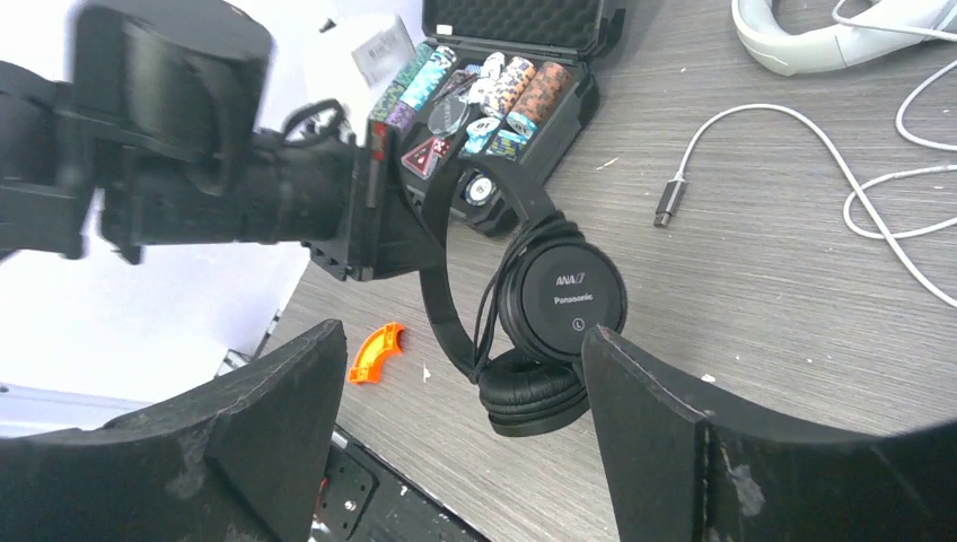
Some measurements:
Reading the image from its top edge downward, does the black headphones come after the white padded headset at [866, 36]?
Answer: yes
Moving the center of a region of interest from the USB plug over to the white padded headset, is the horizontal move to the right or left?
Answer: right
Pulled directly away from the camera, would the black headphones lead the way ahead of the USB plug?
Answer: no
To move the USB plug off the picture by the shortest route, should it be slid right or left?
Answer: right
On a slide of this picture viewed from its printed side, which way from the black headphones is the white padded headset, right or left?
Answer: right
